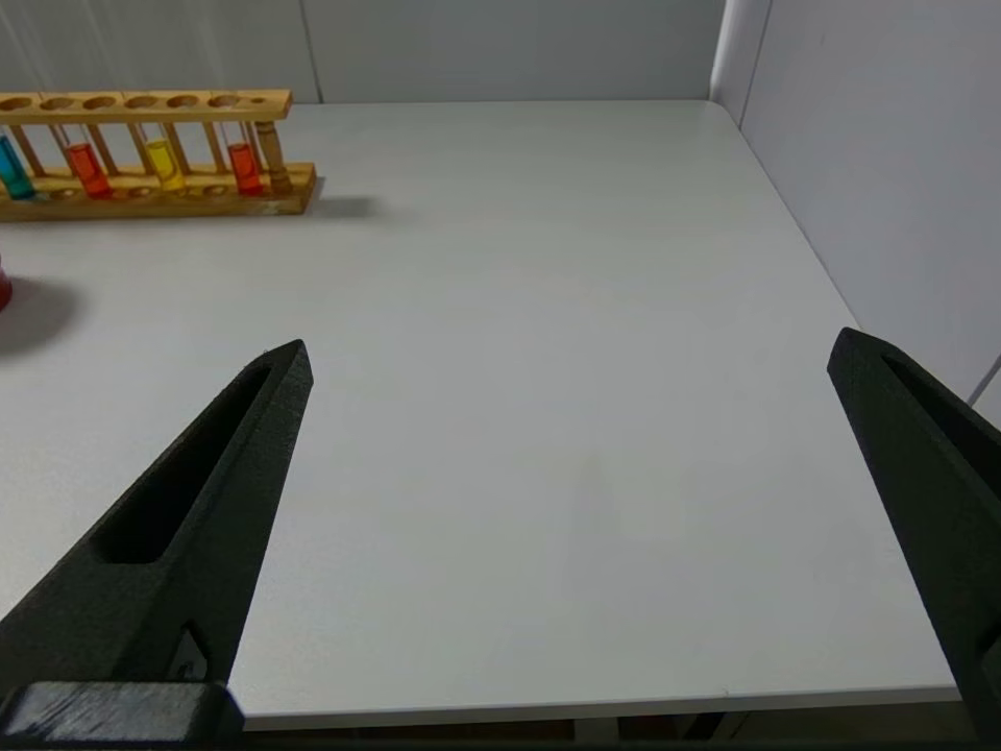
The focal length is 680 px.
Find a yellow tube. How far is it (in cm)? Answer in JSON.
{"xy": [159, 147], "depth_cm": 51.2}
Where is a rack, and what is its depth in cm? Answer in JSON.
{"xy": [19, 111], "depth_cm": 47.4}
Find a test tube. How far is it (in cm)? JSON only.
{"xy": [89, 180], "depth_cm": 52.1}
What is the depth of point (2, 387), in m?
0.406
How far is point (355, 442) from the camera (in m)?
0.375
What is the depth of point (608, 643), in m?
0.290
